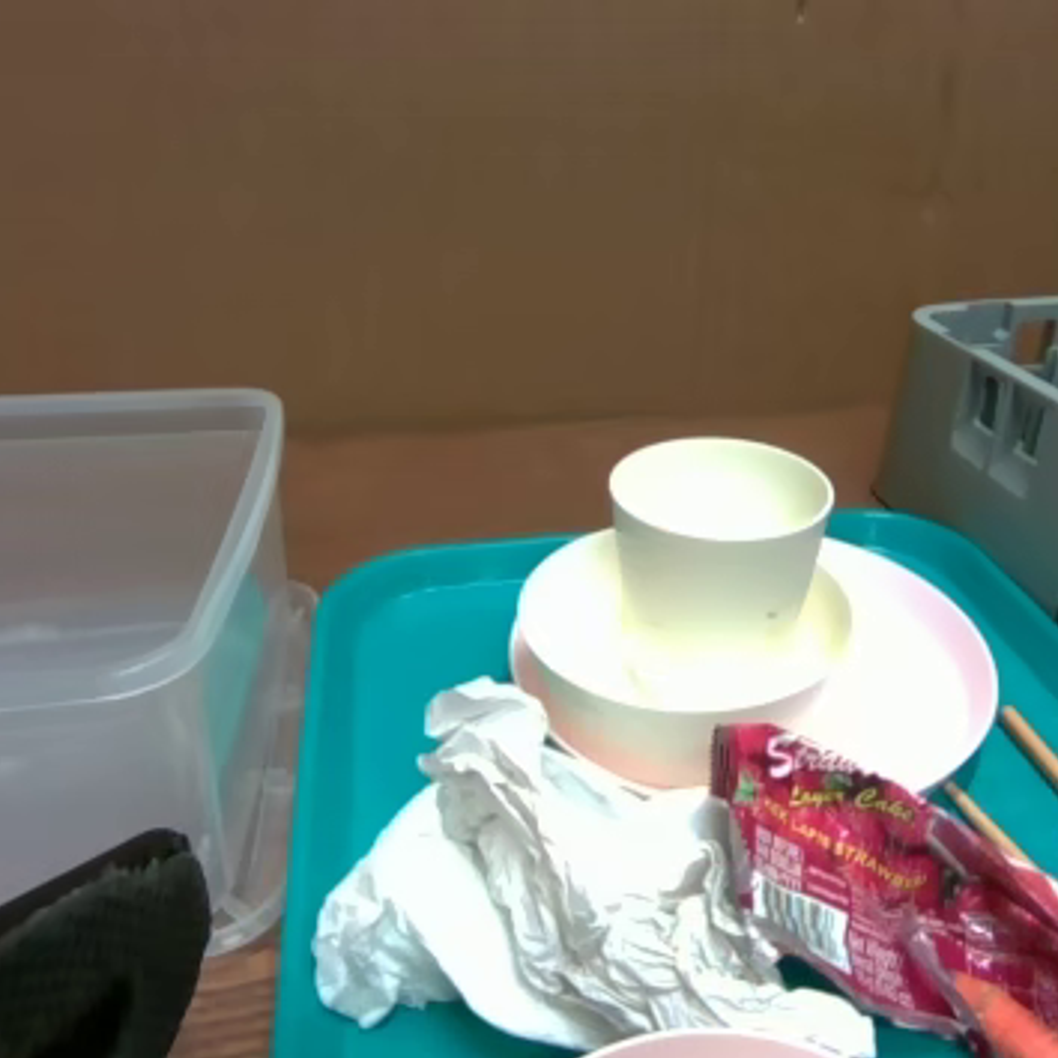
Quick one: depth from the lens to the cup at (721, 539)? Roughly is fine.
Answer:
31 centimeters
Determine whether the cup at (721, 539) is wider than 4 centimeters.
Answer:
Yes
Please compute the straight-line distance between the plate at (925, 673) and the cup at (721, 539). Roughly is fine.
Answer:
13 centimeters
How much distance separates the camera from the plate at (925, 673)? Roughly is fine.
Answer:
39 centimeters
